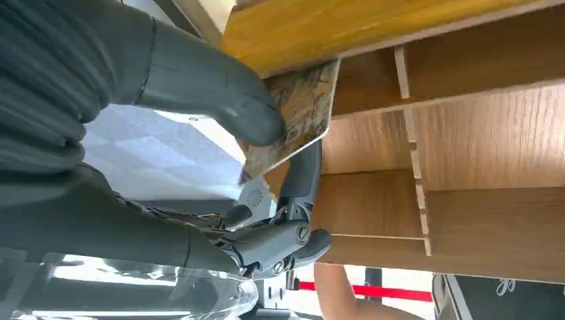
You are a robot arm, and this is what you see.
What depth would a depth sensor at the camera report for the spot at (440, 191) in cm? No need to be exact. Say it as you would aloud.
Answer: twenty-three centimetres
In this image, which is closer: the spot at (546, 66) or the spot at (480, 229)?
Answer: the spot at (546, 66)
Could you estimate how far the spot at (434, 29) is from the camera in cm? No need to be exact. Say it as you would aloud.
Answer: twelve centimetres
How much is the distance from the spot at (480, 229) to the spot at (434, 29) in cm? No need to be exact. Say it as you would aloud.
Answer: sixteen centimetres
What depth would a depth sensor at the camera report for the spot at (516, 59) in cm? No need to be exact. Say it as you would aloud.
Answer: twelve centimetres
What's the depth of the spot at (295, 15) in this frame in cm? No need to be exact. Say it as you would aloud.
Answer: fifteen centimetres
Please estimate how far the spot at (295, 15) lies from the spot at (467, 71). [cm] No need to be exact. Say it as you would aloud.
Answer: nine centimetres
